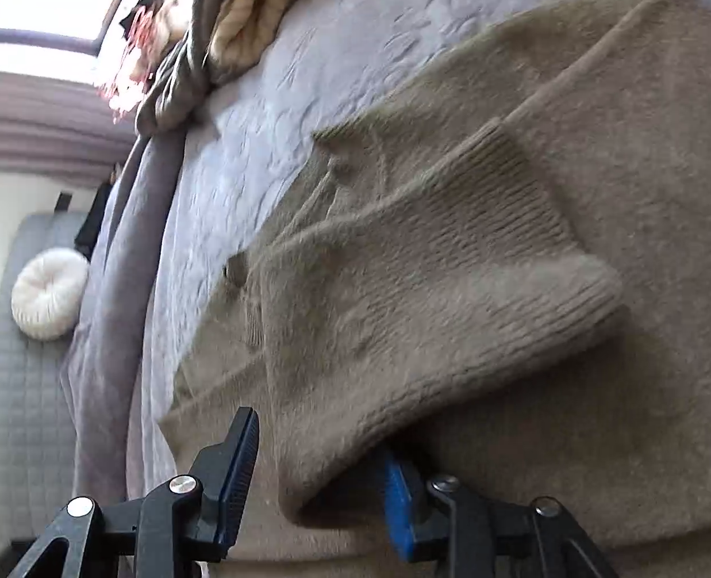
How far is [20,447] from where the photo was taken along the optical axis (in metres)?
0.692

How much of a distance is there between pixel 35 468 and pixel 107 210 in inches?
38.67

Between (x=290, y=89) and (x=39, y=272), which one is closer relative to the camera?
(x=290, y=89)

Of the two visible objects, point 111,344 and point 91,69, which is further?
point 91,69

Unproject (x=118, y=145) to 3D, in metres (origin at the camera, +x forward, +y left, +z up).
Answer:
(1.441, 1.191, 0.797)

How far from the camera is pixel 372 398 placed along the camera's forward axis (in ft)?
0.294

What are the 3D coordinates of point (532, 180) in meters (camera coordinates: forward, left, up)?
(0.088, -0.050, 0.031)

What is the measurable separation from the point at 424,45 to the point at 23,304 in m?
1.400

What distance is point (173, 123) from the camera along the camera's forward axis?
1.355ft

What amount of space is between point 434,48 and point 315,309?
14.6 centimetres

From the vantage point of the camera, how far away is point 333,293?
0.119m

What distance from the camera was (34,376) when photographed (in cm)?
83.2

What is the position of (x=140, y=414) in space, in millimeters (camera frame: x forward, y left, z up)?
(429, 315, -181)

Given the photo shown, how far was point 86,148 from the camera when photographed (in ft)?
4.457

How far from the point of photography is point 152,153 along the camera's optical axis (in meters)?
0.457

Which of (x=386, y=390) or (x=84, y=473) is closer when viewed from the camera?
(x=386, y=390)

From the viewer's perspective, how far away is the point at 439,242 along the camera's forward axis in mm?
101

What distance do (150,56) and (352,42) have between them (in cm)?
85.2

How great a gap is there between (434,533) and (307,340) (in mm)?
75

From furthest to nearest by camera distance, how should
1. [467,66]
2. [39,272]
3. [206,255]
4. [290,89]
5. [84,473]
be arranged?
[39,272] → [84,473] → [206,255] → [290,89] → [467,66]

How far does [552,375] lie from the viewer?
0.269ft

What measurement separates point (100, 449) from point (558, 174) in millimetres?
652

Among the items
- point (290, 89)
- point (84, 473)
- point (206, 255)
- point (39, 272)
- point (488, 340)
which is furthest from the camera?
point (39, 272)
